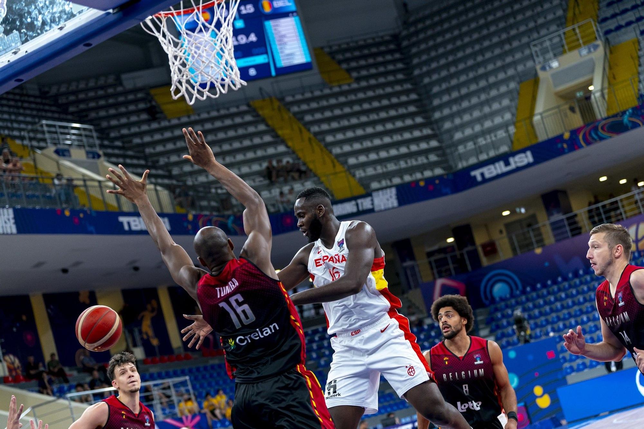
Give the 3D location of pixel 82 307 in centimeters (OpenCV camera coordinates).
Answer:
(-721, 281, 2069)

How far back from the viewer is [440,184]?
2038cm

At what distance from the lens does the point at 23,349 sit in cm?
1823

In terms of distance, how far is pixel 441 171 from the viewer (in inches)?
920

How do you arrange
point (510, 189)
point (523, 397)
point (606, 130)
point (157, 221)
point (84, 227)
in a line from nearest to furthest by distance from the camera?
point (157, 221)
point (523, 397)
point (84, 227)
point (606, 130)
point (510, 189)

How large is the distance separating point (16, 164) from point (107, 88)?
1054cm

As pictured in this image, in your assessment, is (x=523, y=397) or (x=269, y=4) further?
(x=269, y=4)

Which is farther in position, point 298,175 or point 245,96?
point 245,96

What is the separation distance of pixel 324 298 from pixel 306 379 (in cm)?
52

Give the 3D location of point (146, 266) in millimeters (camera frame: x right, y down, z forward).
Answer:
(-5062, 1509, 19844)

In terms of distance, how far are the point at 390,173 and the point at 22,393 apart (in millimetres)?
12646

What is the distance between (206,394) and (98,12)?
1219 cm

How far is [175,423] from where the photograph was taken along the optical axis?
1303cm

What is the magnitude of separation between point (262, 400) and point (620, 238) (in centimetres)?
249

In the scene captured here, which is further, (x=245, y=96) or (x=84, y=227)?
(x=245, y=96)

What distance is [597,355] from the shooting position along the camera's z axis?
181 inches

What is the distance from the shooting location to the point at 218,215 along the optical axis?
18.8 m

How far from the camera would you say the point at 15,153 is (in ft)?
59.0

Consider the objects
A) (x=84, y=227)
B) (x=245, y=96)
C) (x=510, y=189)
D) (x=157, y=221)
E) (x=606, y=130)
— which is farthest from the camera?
(x=245, y=96)

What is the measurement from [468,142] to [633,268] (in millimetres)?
19380

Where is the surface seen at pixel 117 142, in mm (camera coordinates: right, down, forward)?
(-7081, -2503, 23703)

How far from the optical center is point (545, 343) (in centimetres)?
1114

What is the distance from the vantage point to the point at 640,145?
786 inches
